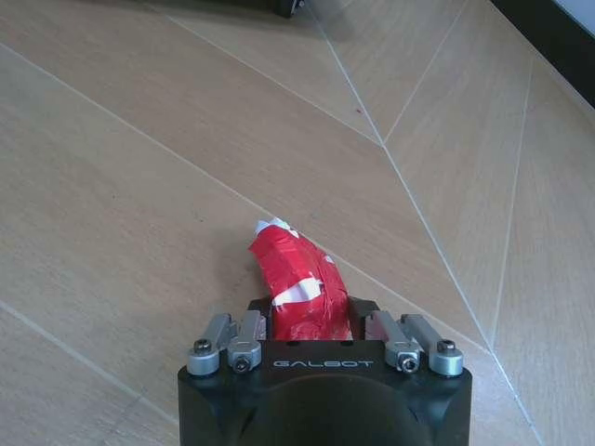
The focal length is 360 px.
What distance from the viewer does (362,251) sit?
0.269 metres

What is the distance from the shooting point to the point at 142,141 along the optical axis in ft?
0.854

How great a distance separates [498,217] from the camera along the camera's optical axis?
341mm

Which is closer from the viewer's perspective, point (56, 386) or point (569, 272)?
point (56, 386)

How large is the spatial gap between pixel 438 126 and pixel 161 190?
0.949 feet

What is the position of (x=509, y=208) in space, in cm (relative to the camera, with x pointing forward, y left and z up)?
(35.2, -21.1, 1.7)

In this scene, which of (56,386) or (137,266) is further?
(137,266)

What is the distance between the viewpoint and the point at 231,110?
0.295 metres

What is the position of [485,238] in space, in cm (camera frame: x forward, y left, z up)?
(32.1, -17.1, -1.1)

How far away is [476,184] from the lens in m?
0.355

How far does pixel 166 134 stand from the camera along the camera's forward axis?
0.880ft

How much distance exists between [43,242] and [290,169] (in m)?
0.171

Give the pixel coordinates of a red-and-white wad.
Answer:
[297,293]

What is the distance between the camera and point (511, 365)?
10.10 inches

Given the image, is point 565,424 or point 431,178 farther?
point 431,178

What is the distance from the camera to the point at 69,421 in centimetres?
17.2

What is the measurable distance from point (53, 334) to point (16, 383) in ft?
0.082

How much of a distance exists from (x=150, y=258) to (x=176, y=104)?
0.128 meters
